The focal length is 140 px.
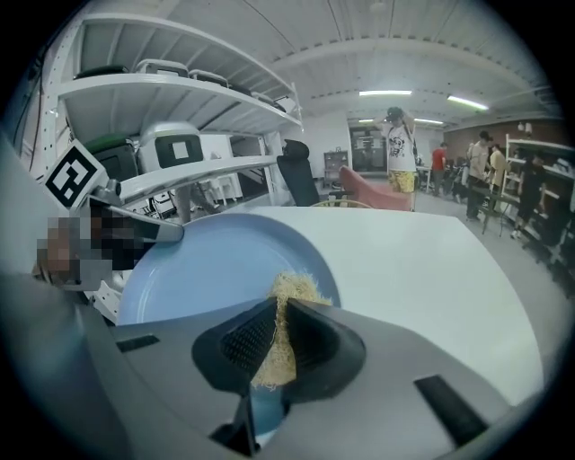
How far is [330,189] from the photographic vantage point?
4.375m

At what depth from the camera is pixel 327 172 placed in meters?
4.457

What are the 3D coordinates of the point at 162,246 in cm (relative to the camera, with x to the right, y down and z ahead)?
(-18.4, 2.0, 16.3)

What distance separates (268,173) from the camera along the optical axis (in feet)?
6.116

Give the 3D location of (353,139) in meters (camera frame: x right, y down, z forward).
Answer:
(2.360, -3.227, 3.836)

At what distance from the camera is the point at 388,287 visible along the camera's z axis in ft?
0.526

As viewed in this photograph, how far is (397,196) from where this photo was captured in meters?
1.108

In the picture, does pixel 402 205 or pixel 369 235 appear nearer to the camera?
pixel 369 235

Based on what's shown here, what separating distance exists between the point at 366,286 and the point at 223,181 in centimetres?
399.4

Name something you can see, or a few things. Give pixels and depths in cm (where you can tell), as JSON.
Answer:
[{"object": "sponge", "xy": [281, 351], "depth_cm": 9.6}, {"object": "plate", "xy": [211, 265]}]

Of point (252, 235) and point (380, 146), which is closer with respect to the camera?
point (252, 235)

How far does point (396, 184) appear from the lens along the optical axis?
1448 millimetres

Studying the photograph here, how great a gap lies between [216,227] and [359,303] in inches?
8.84

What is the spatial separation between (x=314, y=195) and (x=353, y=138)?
442.2 centimetres

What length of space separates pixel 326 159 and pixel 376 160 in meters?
1.862

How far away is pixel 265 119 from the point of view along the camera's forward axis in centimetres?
102.0

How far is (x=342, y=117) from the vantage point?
3470 millimetres

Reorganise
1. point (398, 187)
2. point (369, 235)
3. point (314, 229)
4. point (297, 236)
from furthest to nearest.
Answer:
point (398, 187), point (314, 229), point (369, 235), point (297, 236)
